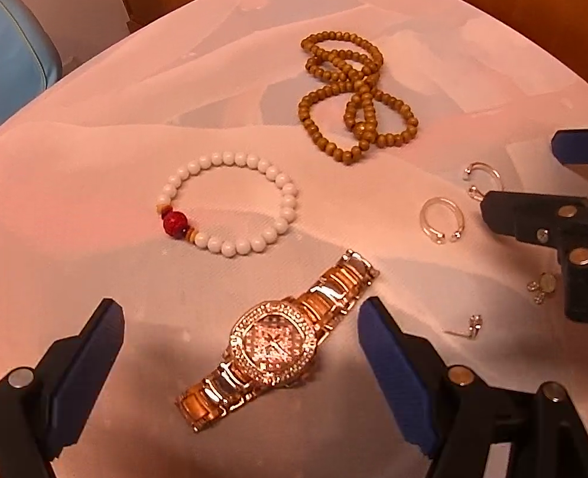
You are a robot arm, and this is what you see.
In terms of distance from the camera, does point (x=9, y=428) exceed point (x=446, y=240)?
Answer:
no
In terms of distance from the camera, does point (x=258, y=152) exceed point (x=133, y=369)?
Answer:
yes
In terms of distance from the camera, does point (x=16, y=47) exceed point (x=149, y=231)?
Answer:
yes
